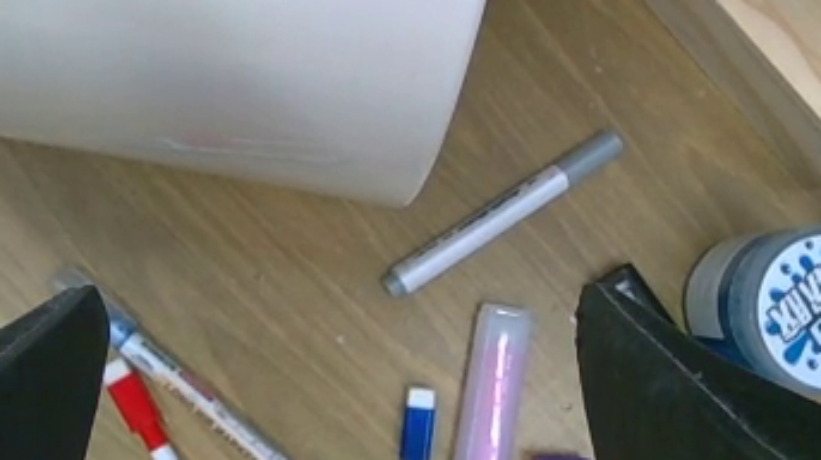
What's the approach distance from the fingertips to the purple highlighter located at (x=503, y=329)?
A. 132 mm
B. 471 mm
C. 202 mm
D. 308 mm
A
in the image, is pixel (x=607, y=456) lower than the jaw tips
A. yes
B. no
A
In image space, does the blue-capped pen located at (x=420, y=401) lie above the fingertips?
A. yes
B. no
B
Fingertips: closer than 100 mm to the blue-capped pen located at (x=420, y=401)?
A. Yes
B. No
B
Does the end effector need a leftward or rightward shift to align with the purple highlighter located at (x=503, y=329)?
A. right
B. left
A
